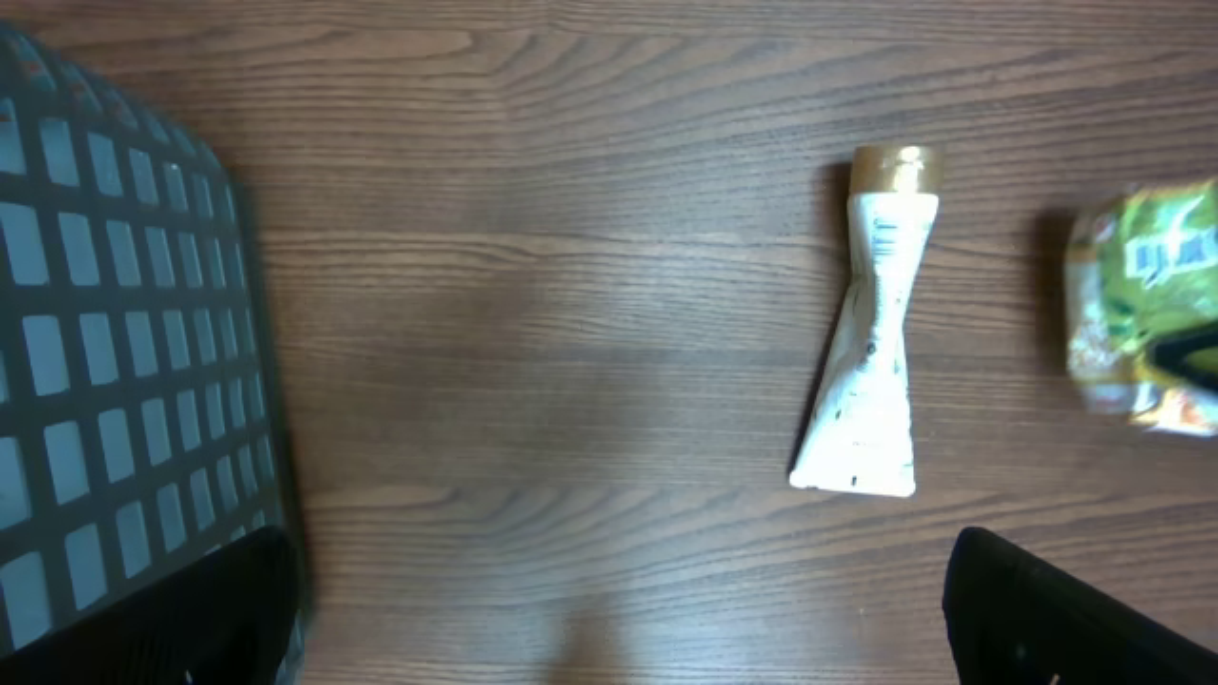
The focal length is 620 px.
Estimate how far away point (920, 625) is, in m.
0.41
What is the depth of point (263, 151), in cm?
38.4
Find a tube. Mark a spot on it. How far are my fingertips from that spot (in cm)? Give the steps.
Where the fingertips would meet: pixel (605, 563), depth ≈ 9.5 cm
Tube: pixel (857, 450), depth ≈ 37.4 cm
Forward = object depth − fingertip depth = 37.4 − 9.5 = 27.9 cm
Right of the fingertips ≈ 15.0 cm
Down from the fingertips ≈ 3.0 cm
Straight-line distance = √(forward² + right² + down²) = √(27.9² + 15.0² + 3.0²) = 31.8 cm
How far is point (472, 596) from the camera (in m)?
0.41
